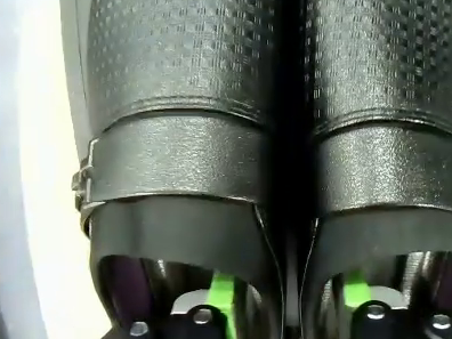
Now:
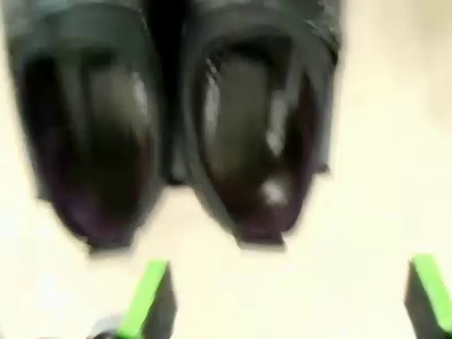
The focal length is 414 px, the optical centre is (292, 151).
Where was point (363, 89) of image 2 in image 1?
out of view
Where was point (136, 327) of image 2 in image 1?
on the gripper
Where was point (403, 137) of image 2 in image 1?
out of view
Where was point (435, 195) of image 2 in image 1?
out of view
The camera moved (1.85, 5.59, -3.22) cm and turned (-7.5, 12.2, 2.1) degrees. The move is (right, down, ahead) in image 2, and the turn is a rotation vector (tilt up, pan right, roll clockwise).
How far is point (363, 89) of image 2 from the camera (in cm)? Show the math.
Match in image 1: out of view, so can't triangulate
Depth ≈ 35.4 cm
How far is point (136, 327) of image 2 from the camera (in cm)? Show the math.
Match in image 1: it moves with the camera, so can't triangulate
Depth ≈ 10.6 cm
